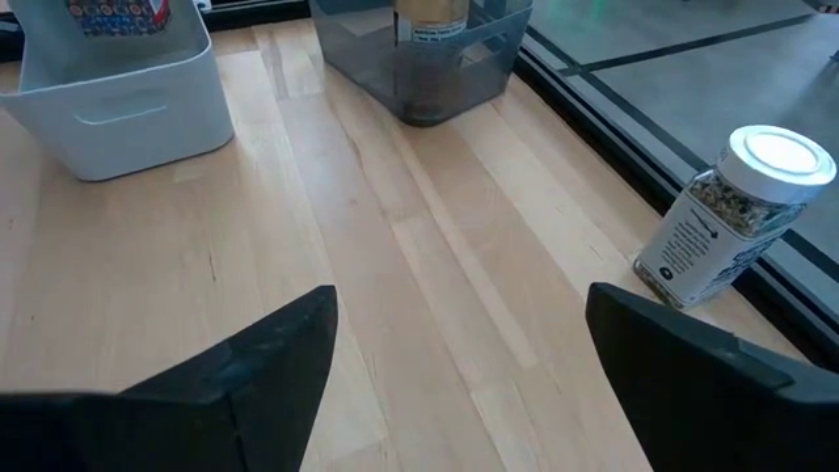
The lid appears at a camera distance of 19.9 cm.
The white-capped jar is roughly 5.2 cm across.
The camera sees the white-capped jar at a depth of 21.0 cm.
